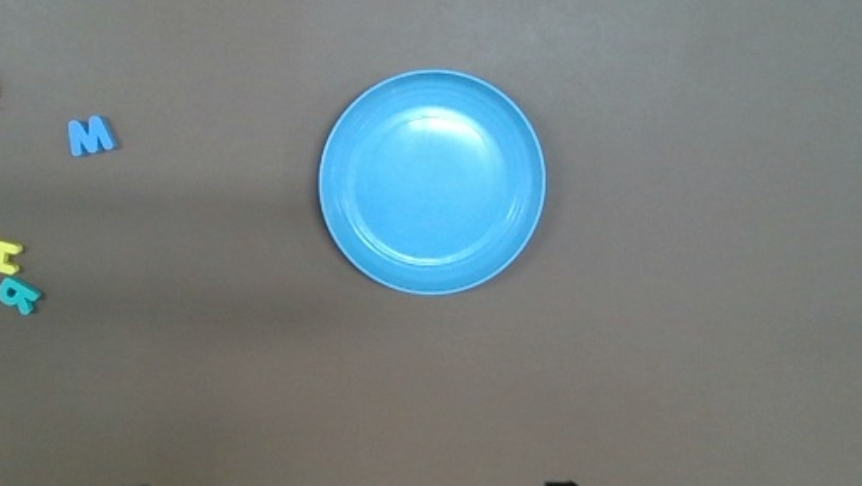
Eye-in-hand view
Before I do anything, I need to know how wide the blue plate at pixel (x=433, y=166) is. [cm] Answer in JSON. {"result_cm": 19.5}
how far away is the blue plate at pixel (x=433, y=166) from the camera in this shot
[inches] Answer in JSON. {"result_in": 23.1}
